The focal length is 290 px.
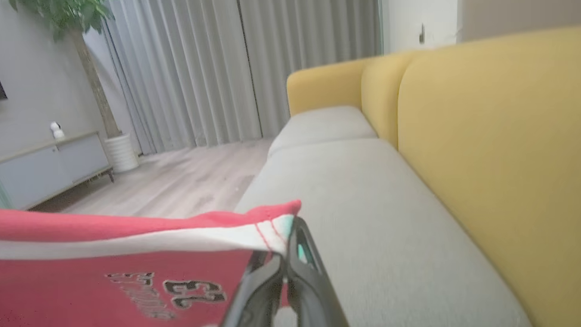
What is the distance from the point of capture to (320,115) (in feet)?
7.230

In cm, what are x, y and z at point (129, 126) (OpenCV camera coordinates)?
(-198.8, -45.0, 363.2)

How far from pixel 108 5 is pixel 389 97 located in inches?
119.60

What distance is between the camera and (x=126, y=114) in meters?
3.610

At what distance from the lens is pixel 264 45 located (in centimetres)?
345.6

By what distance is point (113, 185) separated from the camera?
271.0 cm

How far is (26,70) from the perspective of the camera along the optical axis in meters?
2.455

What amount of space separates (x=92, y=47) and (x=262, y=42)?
5.930 ft

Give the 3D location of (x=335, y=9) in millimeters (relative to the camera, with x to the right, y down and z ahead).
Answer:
(465, -1597, 3303)

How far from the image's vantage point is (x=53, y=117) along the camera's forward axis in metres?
2.654

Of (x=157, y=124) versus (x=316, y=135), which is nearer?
(x=316, y=135)

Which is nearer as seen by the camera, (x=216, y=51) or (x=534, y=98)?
(x=534, y=98)

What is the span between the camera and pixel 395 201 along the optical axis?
718 millimetres

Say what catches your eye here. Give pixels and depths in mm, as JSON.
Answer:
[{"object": "wooden floor", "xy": [181, 180], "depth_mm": 2496}]

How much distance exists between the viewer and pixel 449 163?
756 millimetres

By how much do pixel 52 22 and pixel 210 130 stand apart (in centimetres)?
178.1

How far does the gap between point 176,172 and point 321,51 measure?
6.704ft

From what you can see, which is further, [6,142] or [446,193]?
[6,142]
